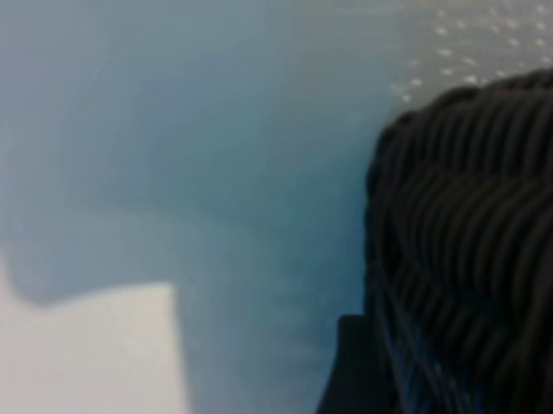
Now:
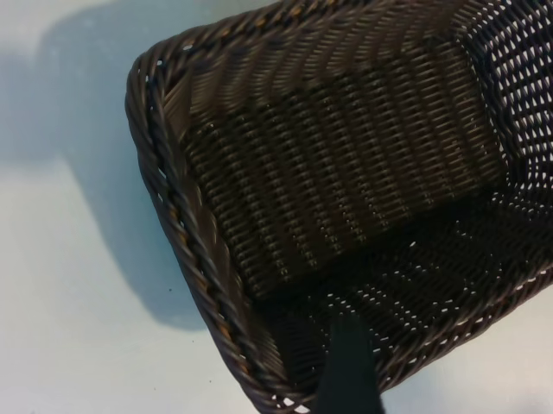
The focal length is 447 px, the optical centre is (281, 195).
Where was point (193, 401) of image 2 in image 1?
out of view
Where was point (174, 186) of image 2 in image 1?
moved
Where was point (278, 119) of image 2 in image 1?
out of view
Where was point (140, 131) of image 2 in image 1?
moved
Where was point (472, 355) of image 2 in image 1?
out of view
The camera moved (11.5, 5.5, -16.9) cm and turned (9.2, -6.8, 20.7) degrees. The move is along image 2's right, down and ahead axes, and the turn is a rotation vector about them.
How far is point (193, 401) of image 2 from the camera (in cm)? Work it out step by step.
Same point in image 1: out of view, so can't triangulate
Depth: about 14.5 cm
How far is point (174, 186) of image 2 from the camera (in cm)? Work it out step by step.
Same point in image 1: it moved, so can't triangulate
Depth: about 10.7 cm
